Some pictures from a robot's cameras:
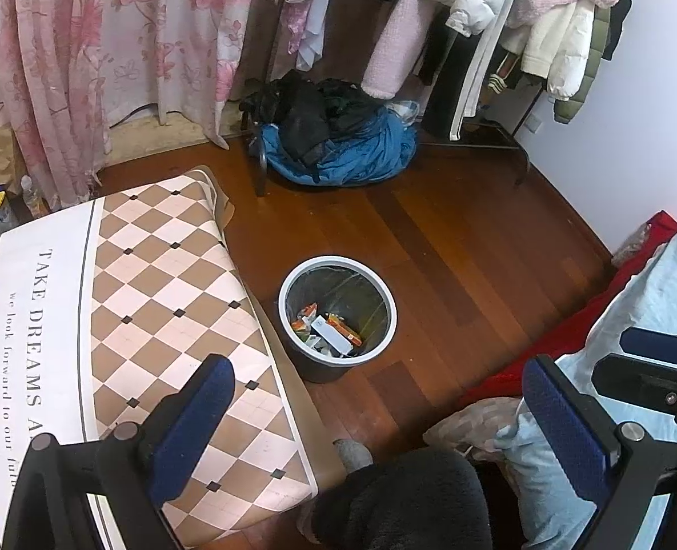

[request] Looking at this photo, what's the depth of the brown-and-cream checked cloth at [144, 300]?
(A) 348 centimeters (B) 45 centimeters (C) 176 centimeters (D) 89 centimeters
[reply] (B) 45 centimeters
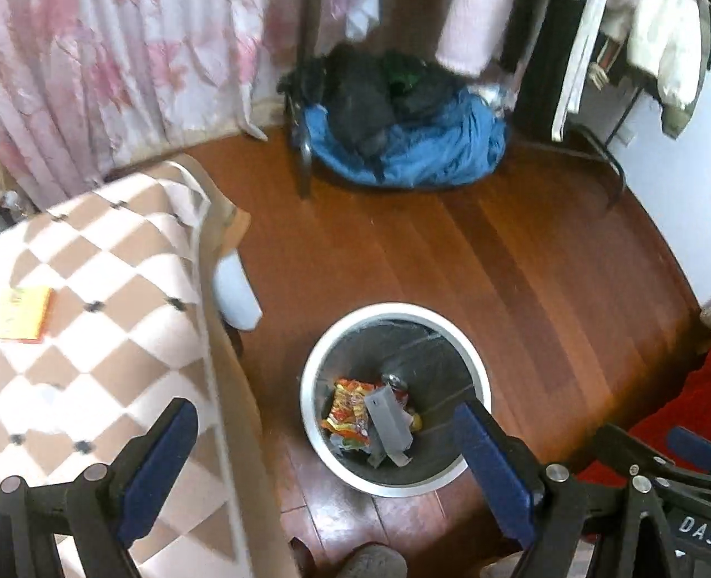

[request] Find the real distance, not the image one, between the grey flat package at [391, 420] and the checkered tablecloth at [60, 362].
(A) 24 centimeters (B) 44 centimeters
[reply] (B) 44 centimeters
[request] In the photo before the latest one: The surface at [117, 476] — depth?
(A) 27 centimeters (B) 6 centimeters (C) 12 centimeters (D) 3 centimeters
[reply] (B) 6 centimeters
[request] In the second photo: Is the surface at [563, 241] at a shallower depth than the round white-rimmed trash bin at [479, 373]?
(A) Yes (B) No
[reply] (B) No
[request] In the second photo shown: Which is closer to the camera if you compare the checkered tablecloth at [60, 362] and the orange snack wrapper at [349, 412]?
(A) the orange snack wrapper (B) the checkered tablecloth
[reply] (B) the checkered tablecloth
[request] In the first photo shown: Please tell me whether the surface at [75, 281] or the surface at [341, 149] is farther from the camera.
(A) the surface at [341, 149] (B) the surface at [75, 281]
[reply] (A) the surface at [341, 149]
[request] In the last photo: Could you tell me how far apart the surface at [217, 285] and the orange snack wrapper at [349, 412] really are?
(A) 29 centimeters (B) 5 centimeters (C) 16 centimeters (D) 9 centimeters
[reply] (A) 29 centimeters
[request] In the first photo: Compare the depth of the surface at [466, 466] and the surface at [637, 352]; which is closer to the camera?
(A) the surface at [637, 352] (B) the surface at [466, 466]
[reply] (A) the surface at [637, 352]
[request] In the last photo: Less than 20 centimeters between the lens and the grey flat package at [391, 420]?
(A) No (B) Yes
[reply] (A) No
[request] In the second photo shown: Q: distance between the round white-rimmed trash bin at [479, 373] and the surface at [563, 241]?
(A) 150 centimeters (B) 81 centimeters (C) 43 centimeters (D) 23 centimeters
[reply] (B) 81 centimeters
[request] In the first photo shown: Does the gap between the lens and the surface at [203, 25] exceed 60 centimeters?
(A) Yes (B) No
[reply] (A) Yes
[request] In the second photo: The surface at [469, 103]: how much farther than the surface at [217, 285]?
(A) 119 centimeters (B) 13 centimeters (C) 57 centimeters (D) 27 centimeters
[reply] (D) 27 centimeters
